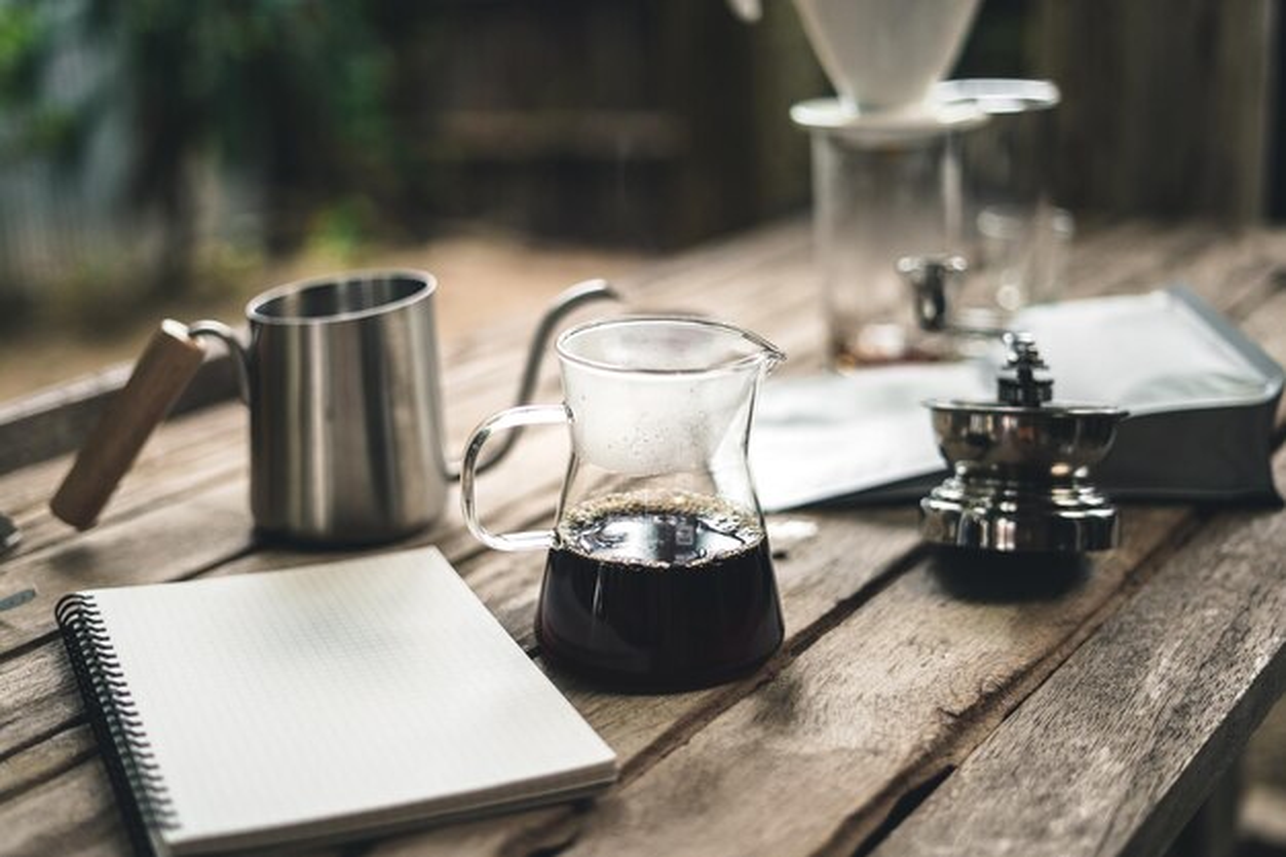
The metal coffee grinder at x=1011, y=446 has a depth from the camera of 34 inches.
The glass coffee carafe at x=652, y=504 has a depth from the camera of 31 inches.
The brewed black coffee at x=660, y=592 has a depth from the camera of 30 inches.
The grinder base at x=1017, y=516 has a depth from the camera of 34 inches.
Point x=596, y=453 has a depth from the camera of 31 inches.
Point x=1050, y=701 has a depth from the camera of 31 inches.
